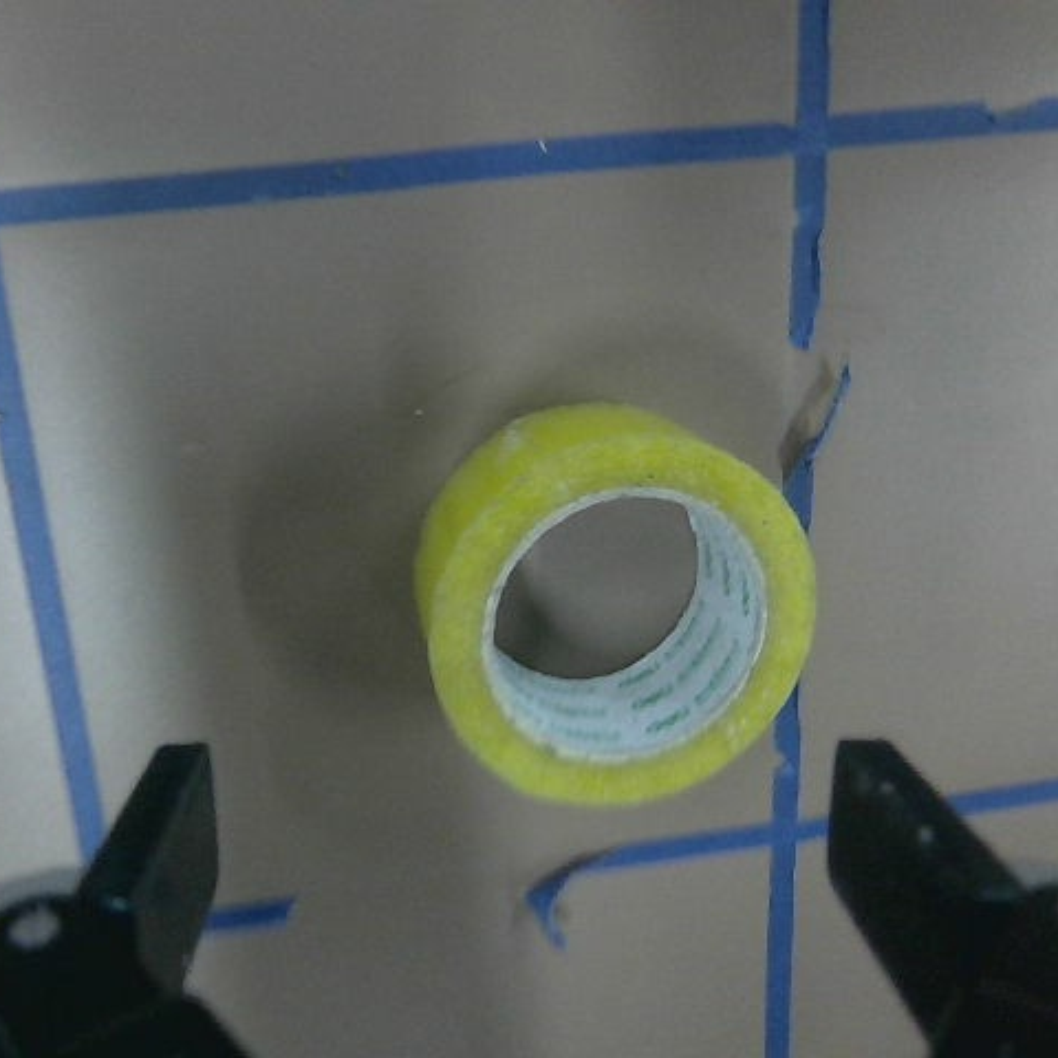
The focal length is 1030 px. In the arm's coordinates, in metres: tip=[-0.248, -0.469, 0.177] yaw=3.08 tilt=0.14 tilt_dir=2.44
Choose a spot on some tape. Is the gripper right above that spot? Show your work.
Tape: at (627, 737)
Spot straight below the gripper: (445, 533)
Offset right in the image ≈ 0.053 m
Offset up in the image ≈ -0.067 m
Image right, in the arm's axes = (cos(yaw), sin(yaw)) = (cos(3.08), sin(3.08)) = (-0.998, 0.062)
Image up, in the arm's axes = (-sin(yaw), cos(yaw)) = (-0.062, -0.998)
Move = offset right × image right + offset up × image up = 0.053 × (-0.998, 0.062) + (-0.067) × (-0.062, -0.998) = (-0.049, 0.070) m
New position = tip + move = (-0.248, -0.469) + (-0.049, 0.070) = (-0.297, -0.399) m
Distance to move = √((-0.049)² + 0.070²) = 0.085 m
Lined up (within 0.02 m)? 0.085 ≥ 0.02, so no
